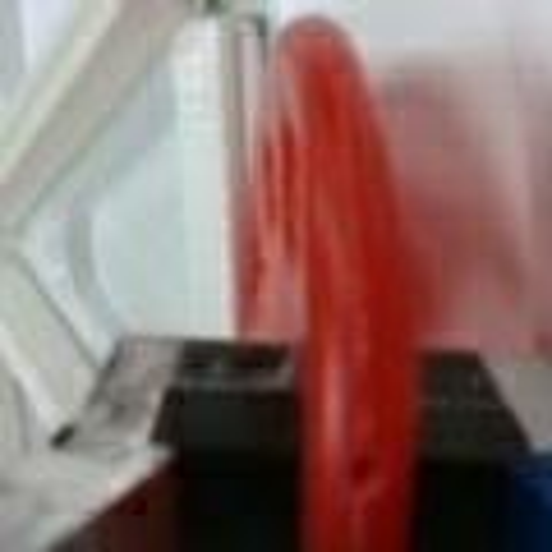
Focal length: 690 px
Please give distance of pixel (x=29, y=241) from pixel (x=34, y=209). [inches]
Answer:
0.3 in
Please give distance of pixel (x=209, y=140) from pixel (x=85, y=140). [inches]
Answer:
1.7 in
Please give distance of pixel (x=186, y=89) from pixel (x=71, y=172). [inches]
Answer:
1.9 in
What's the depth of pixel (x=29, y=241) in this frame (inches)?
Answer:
5.7 in
